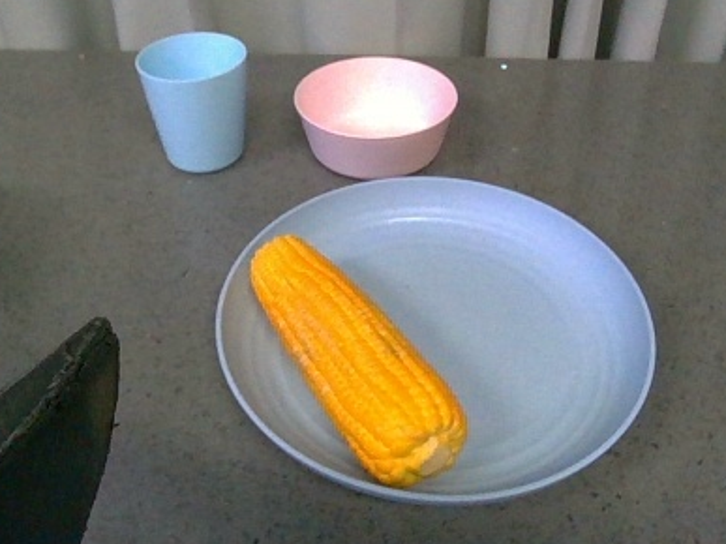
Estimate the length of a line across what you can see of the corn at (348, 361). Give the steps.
Real span ~ 4.8 cm
Edges: (310, 387), (396, 329)
Span in the image = sqrt((396 - 310)**2 + (387 - 329)**2) = 104 px
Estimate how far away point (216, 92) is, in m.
0.503
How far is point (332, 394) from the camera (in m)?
0.336
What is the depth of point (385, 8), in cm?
67.3
